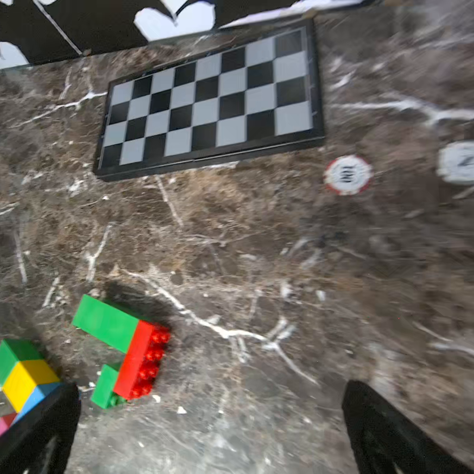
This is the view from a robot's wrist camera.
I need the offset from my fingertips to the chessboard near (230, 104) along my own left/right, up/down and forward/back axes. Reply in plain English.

2.4 cm right, 8.4 cm up and 27.7 cm forward in the hand's frame.

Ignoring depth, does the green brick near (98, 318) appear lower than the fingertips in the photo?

No.

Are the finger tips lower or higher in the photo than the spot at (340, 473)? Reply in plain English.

In the photo, the finger tips appear higher than the spot at (340, 473).

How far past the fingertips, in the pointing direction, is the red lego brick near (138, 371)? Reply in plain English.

About 10.6 cm along the axis.

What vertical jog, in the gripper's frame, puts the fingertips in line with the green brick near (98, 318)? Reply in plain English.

The up/down move of the end effector in its own frame that lines it up with the green brick near (98, 318) is 9.9 cm down.

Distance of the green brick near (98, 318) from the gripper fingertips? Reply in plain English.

The gap is 21.2 cm.

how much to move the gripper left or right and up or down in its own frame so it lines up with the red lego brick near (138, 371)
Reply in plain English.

The in-plane displacement from the gripper axis to the red lego brick near (138, 371) amounts to 6.4 cm left and 11.8 cm down.

